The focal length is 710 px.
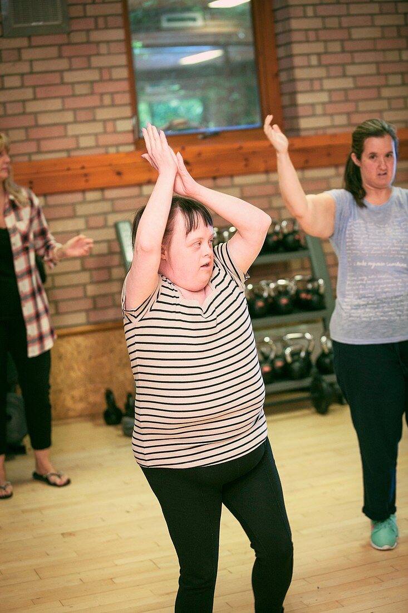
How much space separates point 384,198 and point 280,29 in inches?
136

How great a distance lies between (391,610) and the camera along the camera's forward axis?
2.20 meters

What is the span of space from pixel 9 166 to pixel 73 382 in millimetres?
2091

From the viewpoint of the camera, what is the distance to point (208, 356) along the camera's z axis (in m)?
1.72

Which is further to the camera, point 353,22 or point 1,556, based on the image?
point 353,22

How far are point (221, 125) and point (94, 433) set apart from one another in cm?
259

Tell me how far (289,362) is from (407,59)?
110 inches

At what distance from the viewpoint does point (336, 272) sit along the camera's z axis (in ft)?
18.6

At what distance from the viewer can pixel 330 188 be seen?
5523 mm

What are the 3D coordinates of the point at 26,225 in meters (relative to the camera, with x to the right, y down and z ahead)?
(-0.90, -0.41, 3.60)

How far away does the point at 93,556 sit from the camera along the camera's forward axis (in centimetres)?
285

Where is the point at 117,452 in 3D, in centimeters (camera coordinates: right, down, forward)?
(-53, 89, 433)

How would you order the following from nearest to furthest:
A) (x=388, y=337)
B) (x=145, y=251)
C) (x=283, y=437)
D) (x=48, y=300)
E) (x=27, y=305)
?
1. (x=145, y=251)
2. (x=388, y=337)
3. (x=27, y=305)
4. (x=283, y=437)
5. (x=48, y=300)

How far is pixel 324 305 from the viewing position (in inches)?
198

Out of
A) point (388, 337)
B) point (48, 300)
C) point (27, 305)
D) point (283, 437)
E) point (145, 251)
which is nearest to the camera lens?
point (145, 251)

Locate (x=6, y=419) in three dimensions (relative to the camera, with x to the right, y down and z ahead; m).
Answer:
(-1.08, 0.62, 3.88)

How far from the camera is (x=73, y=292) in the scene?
5207mm

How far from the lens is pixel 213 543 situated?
1.77m

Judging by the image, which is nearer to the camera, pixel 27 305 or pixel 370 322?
pixel 370 322

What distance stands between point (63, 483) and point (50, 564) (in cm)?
99

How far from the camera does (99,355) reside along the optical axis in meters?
5.24

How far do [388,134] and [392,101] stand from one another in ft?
11.1

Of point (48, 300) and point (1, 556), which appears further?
point (48, 300)
